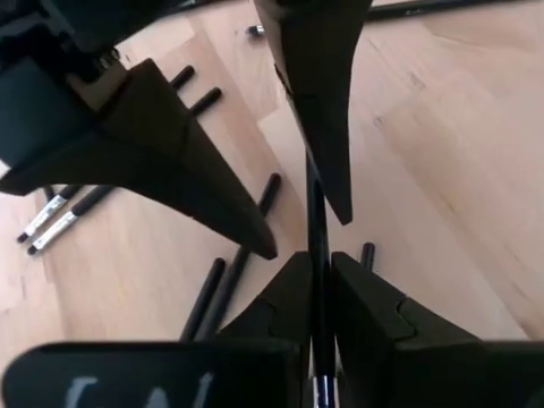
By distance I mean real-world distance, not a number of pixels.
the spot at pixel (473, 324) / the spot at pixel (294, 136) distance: 111 mm
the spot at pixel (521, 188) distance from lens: 137 mm
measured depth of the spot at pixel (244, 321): 66 mm
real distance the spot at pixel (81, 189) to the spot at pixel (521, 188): 226 mm
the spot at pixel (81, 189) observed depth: 222 mm
